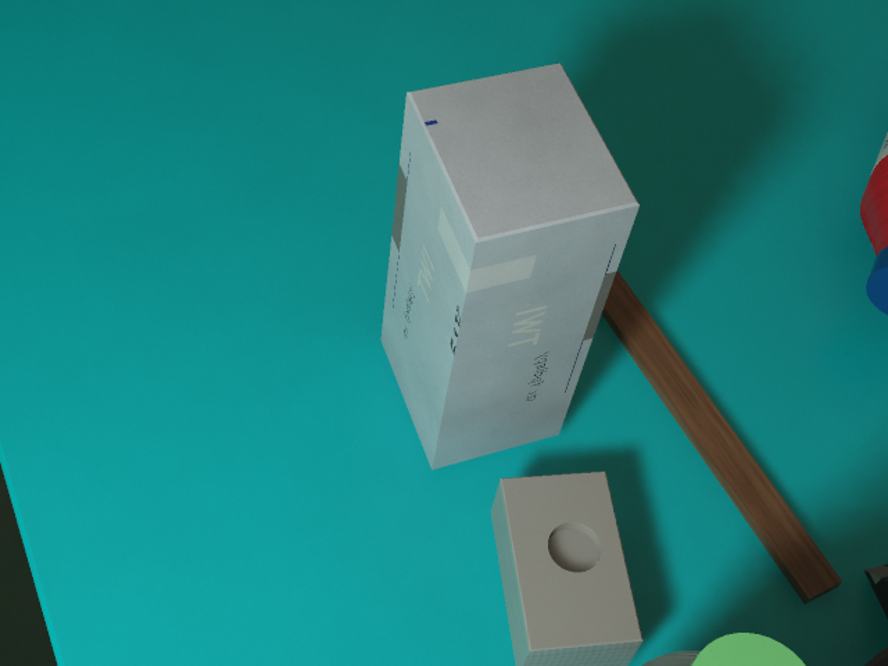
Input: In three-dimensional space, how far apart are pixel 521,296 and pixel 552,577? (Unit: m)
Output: About 0.096 metres.
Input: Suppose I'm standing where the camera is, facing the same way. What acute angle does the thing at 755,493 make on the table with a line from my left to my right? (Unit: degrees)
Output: About 62°.
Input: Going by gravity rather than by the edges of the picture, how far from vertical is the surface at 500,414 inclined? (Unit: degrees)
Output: About 0°.
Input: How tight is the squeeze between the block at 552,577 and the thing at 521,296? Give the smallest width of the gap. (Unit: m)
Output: About 0.021 metres.
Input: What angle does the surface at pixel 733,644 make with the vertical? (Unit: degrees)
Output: About 90°.
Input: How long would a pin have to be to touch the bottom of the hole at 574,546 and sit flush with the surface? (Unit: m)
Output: About 0.006 metres.
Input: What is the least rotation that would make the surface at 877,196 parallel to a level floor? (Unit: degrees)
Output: About 77°.
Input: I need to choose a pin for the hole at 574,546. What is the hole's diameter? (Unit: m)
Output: About 0.018 metres.
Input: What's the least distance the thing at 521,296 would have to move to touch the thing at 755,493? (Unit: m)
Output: About 0.036 metres.
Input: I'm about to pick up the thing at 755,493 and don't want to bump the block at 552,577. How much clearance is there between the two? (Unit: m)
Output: About 0.048 metres.
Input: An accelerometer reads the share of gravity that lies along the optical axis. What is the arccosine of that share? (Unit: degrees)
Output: About 34°.
